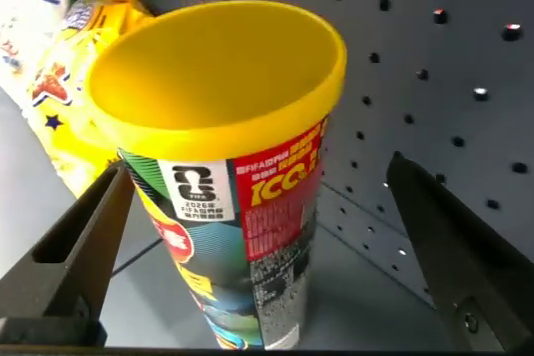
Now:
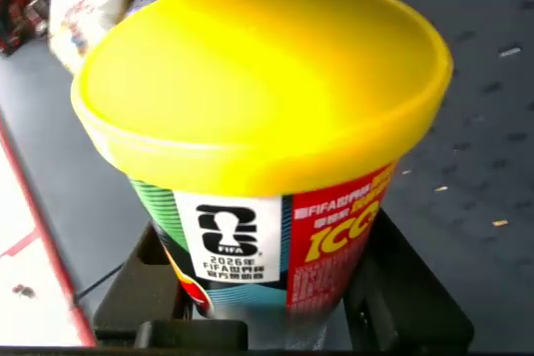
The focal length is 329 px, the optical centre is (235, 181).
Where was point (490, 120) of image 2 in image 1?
[453, 182]
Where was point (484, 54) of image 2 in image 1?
[441, 101]
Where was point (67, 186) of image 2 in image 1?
out of view
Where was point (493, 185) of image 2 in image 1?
hidden
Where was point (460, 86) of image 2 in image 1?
[415, 138]
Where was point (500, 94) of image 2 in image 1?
[463, 152]
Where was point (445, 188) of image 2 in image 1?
[405, 254]
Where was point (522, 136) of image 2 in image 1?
[493, 206]
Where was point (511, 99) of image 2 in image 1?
[477, 160]
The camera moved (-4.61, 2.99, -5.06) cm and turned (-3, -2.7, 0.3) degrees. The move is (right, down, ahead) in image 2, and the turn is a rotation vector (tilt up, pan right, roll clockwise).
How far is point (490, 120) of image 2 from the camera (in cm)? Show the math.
In image 1: (453, 182)
Lens distortion: small
Without the rotation = (453, 182) rotated by (3, 2.7, -0.3) degrees = (476, 163)
Parallax in y = 163 − 120 = 43 px
Pixels from centre = 163 − 181 = -18 px
Depth = (focal length × move down − pixels from centre × move ahead) / parallax = (329 × 2.99 − (-18) × (-5.06)) / 43 = (983.71 − 91.08) / 43 = 892.63 / 43 = 20.8 cm
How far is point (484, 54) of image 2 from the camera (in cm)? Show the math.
In image 1: (441, 101)
Lens distortion: small
Without the rotation = (441, 101) rotated by (3, 2.7, -0.3) degrees = (466, 78)
Parallax in y = 78 − 54 = 24 px
Pixels from centre = 78 − 181 = -103 px
Depth = (focal length × move down − pixels from centre × move ahead) / parallax = (329 × 2.99 − (-103) × (-5.06)) / 24 = (983.71 − 521.18) / 24 = 462.53 / 24 = 19.3 cm
